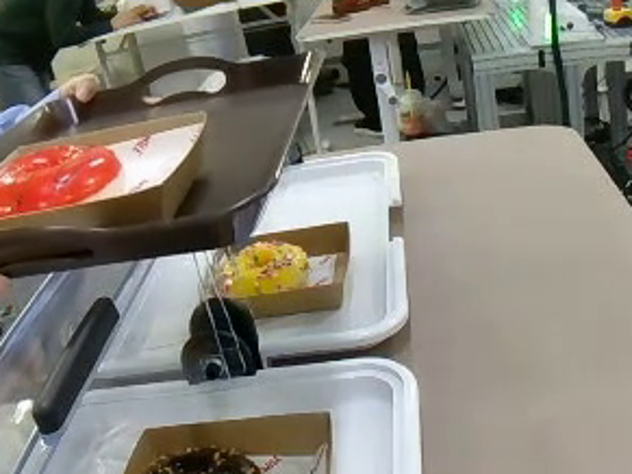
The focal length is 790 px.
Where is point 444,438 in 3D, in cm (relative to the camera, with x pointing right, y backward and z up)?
(9.1, -54.1, -14.2)

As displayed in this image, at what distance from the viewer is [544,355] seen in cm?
60.8

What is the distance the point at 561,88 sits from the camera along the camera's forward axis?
2411 millimetres

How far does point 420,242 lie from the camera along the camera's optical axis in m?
0.828

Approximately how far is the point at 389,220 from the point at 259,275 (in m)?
0.191

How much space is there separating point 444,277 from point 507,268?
0.203 feet

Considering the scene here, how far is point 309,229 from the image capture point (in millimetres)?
848

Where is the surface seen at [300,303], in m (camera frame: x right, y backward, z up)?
(-0.014, -0.716, -0.060)

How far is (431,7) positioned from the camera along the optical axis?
2369mm

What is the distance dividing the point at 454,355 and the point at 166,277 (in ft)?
1.147

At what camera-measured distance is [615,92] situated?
264.9 centimetres

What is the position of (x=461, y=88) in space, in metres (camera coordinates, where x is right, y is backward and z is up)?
(0.562, -3.022, 0.590)

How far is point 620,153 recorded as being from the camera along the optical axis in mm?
2834

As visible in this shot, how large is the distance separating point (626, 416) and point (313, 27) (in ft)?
7.126

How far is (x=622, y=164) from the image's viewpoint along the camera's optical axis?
2816 mm

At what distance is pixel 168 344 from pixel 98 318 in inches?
13.51

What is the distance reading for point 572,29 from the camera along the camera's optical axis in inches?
93.83

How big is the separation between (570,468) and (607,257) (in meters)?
0.301
